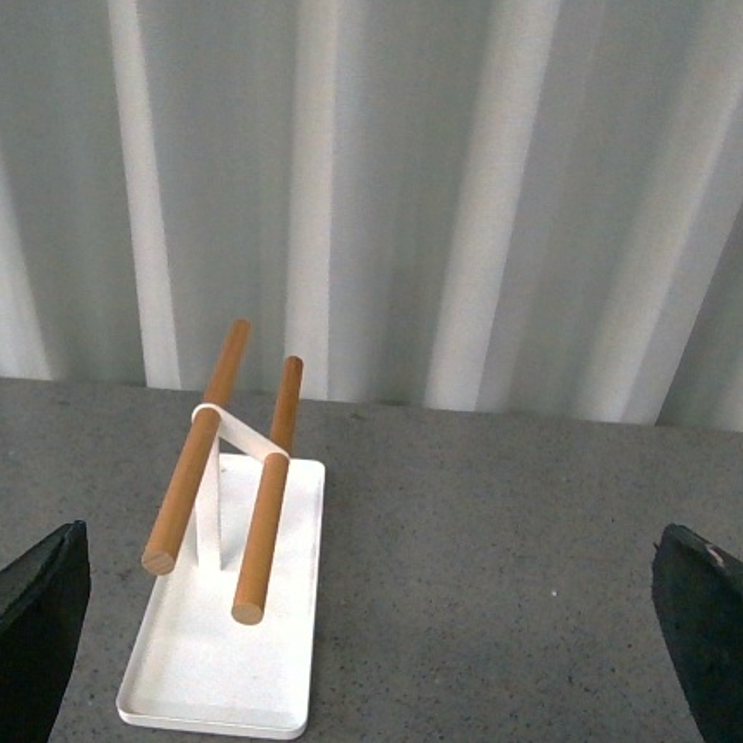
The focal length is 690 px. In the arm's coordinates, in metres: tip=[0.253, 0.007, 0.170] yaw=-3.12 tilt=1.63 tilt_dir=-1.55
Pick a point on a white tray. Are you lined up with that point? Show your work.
White tray: pixel (192, 681)
Where the gripper would land if lowered vertically: below the image
Offset right in the image ≈ -0.065 m
Offset up in the image ≈ 0.208 m
Image right, in the arm's axes = (cos(yaw), sin(yaw)) = (cos(-3.12), sin(-3.12)) = (-1.000, -0.022)
Image up, in the arm's axes = (-sin(yaw), cos(yaw)) = (0.022, -1.000)
Move = offset right · image right + offset up · image up = -0.065 · (-1.000, -0.022) + 0.208 · (0.022, -1.000) = (0.070, -0.207) m
New position = tip + move = (0.253, 0.007) + (0.070, -0.207) = (0.323, -0.200) m
Length of the move = √(0.070² + (-0.207)²) = 0.219 m
Lined up (within 0.02 m)? 0.219 ≥ 0.02, so no
